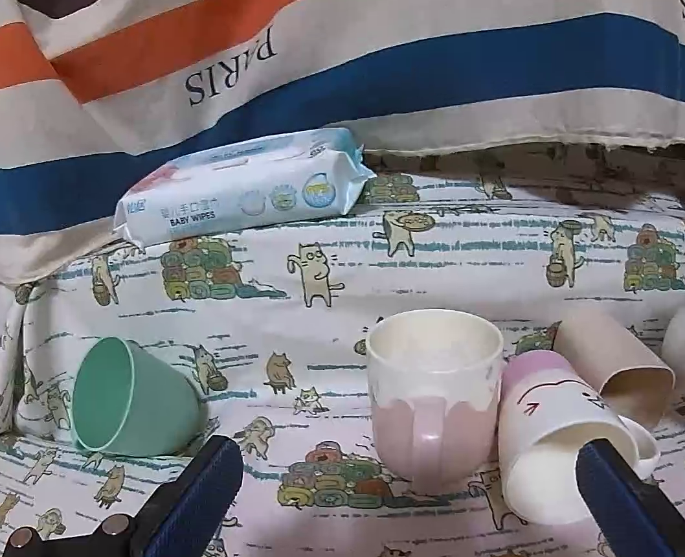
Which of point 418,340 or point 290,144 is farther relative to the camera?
point 290,144

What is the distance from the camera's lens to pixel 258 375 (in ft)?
1.094

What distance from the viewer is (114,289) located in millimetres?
317

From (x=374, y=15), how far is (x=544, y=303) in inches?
11.21

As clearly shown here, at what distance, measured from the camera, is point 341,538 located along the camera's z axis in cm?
19.4

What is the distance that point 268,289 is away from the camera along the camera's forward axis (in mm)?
307

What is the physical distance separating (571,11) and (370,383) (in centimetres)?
32.1

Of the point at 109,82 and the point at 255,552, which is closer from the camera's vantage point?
the point at 255,552

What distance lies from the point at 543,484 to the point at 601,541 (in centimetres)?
5.3

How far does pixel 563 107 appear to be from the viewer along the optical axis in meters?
0.263

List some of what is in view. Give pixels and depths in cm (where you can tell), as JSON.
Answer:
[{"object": "white-and-pink mug", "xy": [558, 443]}, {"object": "green cup", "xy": [131, 397], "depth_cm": 24.3}, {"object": "upright pink mug", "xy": [435, 397], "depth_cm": 19.5}, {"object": "beige tumbler", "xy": [616, 365], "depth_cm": 21.5}, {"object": "striped hanging cloth", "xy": [409, 22], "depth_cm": 28.4}]

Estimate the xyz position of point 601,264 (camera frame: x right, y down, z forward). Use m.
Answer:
(0.212, -0.017, 0.279)

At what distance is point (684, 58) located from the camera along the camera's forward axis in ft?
0.775

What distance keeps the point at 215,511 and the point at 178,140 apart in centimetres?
37.8

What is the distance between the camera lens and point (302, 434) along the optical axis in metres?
0.287

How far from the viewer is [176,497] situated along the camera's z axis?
0.251 ft

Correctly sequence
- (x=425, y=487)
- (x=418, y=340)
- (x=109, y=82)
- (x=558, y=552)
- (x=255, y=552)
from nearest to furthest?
1. (x=558, y=552)
2. (x=255, y=552)
3. (x=425, y=487)
4. (x=418, y=340)
5. (x=109, y=82)

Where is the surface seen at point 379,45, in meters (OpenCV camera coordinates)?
(0.024, -0.201, 0.301)
